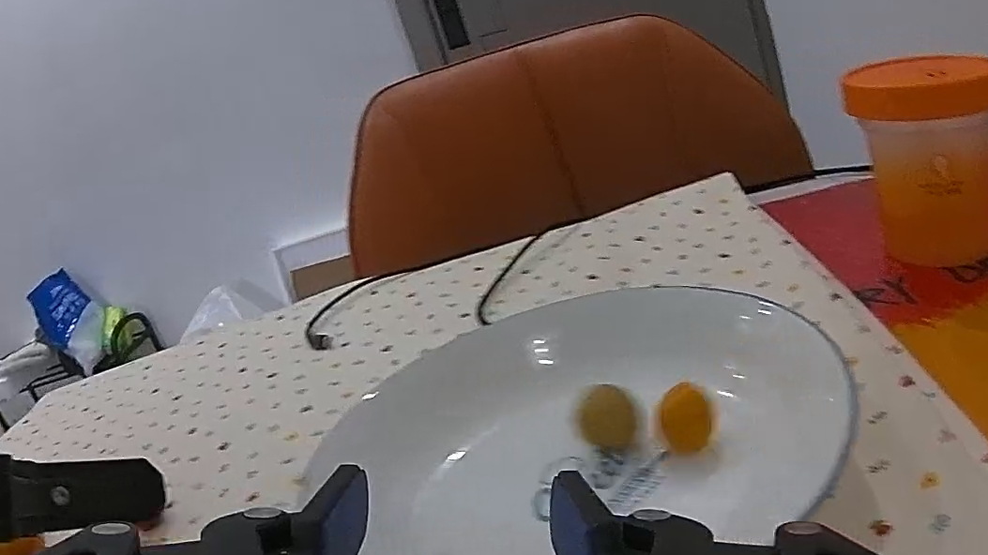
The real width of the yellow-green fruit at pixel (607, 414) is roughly 2.7 centimetres.
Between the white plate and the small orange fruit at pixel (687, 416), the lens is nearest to the small orange fruit.
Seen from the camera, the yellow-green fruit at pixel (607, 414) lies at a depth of 27.1 centimetres.
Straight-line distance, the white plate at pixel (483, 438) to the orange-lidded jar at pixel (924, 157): 27.2 centimetres.
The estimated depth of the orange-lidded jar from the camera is 30.2 centimetres.
